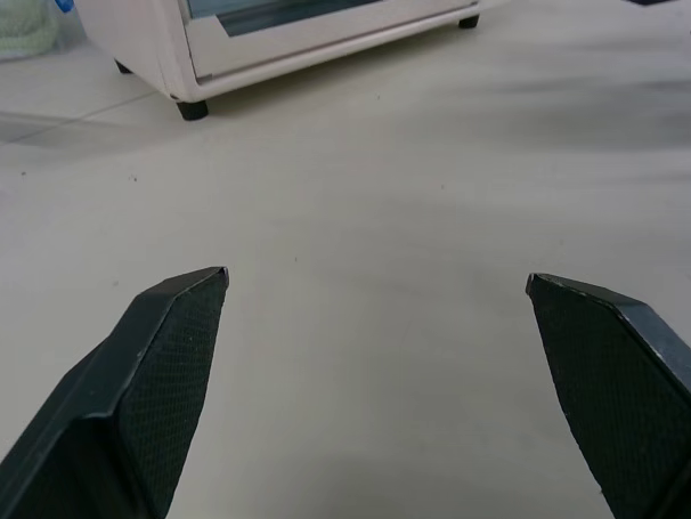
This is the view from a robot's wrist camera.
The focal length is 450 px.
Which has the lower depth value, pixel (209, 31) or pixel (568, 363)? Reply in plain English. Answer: Pixel (568, 363) is in front.
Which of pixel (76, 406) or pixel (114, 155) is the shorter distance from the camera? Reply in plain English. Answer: Pixel (76, 406) sits closer.
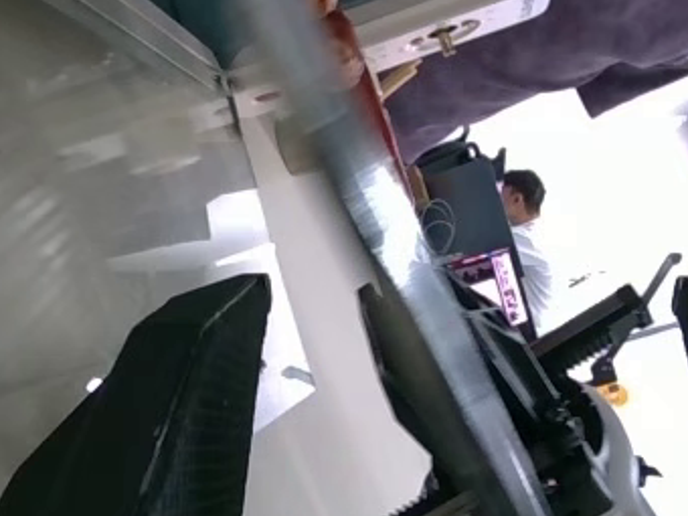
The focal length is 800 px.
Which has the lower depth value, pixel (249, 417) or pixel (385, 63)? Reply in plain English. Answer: Pixel (249, 417) is in front.
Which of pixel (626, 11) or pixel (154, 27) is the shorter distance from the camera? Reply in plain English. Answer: Pixel (154, 27) sits closer.
